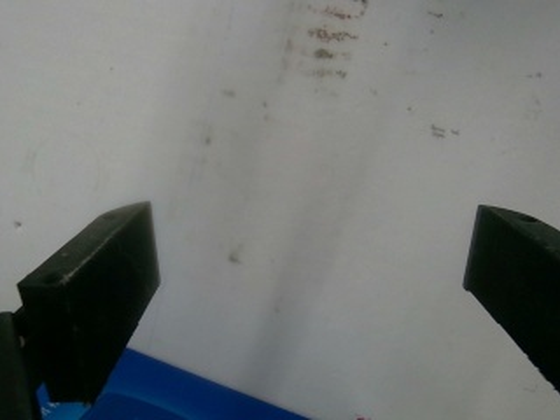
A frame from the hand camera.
What's the z-distance of the spot at (532, 296) from the camera in inches?
3.1

What distance is the spot at (188, 79) from the camera at in inches?
9.2

What depth does the camera see the spot at (522, 142) at in inches?
8.5

Camera distance of the spot at (410, 114) in inches?
8.7

Estimate the distance from the camera to the spot at (391, 125). Give it in inches.
8.7

